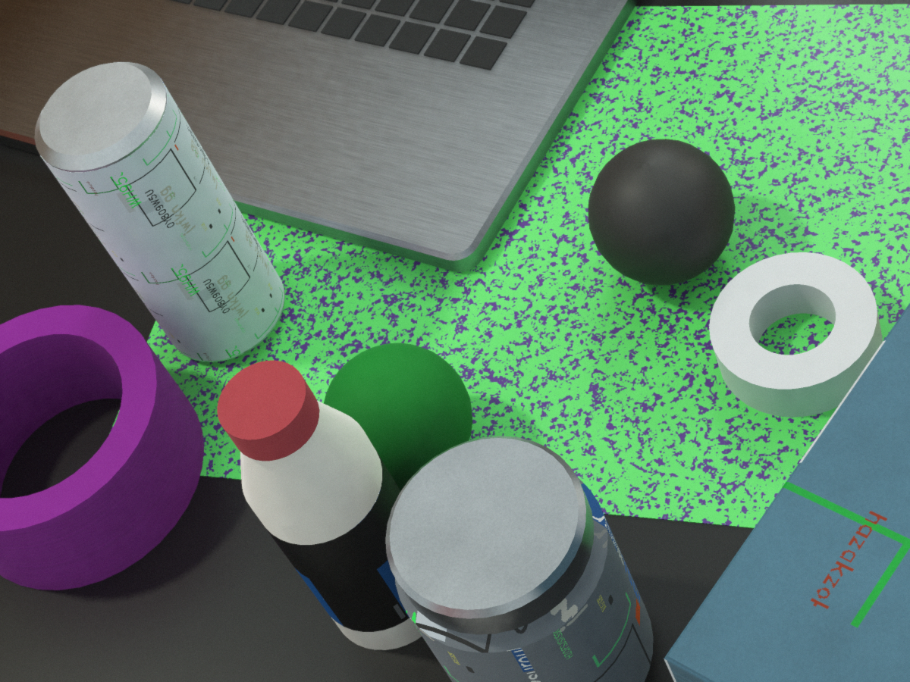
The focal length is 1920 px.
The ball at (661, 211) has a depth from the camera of 716 millimeters.
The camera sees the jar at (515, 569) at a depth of 590 millimeters.
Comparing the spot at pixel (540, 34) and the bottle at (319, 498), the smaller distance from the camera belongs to the bottle at (319, 498).
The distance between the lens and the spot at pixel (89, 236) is 868 millimeters.
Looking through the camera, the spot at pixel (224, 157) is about 854 millimeters away.
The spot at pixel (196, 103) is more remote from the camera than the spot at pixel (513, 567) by 289 millimeters.
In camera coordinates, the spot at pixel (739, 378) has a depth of 702 millimeters.
